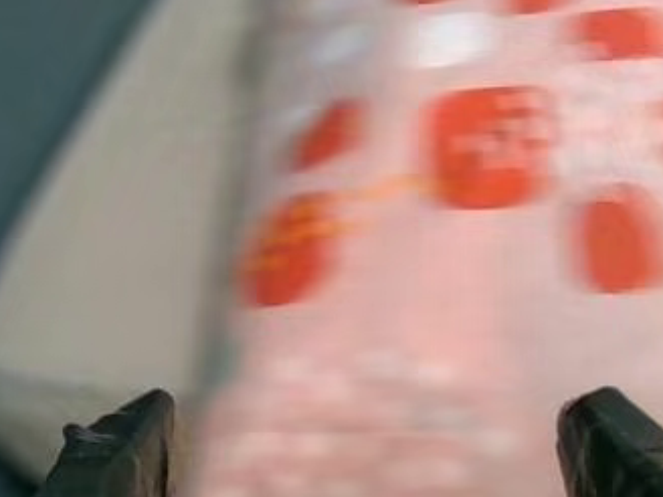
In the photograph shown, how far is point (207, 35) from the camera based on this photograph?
909 mm

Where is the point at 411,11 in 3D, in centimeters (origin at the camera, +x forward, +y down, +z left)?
(54.3, -15.1, -5.0)

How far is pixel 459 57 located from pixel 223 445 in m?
0.260

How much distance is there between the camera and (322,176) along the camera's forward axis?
0.454 meters

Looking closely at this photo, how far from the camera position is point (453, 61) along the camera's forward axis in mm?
487

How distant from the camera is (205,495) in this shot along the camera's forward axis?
38.5cm

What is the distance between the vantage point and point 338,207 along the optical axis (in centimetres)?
43.1

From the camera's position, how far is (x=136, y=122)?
0.816m

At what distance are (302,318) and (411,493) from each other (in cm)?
9.8

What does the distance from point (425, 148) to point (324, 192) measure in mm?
58

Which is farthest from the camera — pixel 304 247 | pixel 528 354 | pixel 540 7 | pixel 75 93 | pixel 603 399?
pixel 75 93

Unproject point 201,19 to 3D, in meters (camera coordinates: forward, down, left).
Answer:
(0.935, -0.255, 0.147)

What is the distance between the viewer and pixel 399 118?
0.461 metres

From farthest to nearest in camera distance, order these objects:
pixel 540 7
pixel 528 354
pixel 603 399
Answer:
pixel 540 7 > pixel 528 354 > pixel 603 399

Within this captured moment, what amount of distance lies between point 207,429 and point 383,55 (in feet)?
0.830

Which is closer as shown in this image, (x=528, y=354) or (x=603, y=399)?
(x=603, y=399)

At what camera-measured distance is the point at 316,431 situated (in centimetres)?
37.3

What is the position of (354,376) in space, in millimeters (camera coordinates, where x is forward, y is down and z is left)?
(374, 59, -10)

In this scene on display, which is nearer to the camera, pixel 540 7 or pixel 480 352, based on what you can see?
pixel 480 352

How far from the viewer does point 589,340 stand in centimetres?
35.6

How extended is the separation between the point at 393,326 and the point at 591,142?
139mm

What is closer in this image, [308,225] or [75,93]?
[308,225]

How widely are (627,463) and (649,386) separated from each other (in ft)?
0.917
